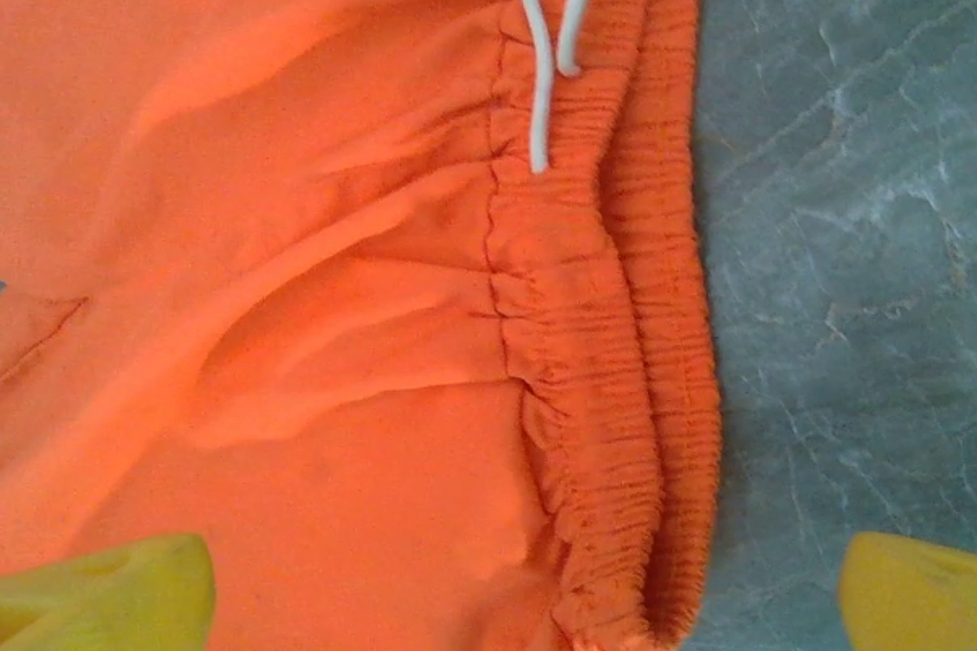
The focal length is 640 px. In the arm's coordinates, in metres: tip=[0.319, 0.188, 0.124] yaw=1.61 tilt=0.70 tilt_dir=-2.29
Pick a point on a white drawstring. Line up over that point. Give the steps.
White drawstring: pixel (541, 55)
Where the gripper would land: (707, 455)
Gap right in the picture ≈ -0.043 m
Gap up in the picture ≈ 0.114 m
Picture right, in the arm's axes = (cos(yaw), sin(yaw)) = (cos(1.61), sin(1.61)) = (-0.039, 0.999)
Picture up, in the arm's axes = (-sin(yaw), cos(yaw)) = (-0.999, -0.039)
Move = gap right × picture right + gap up × picture up = -0.043 × (-0.039, 0.999) + 0.114 × (-0.999, -0.039) = (-0.112, -0.047) m
Target = tip + move = (0.319, 0.188) + (-0.112, -0.047) = (0.207, 0.141) m
Distance to move = √((-0.112)² + (-0.047)²) = 0.121 m
Lined up before moving (within 0.02 m)? 0.121 ≥ 0.02, so no
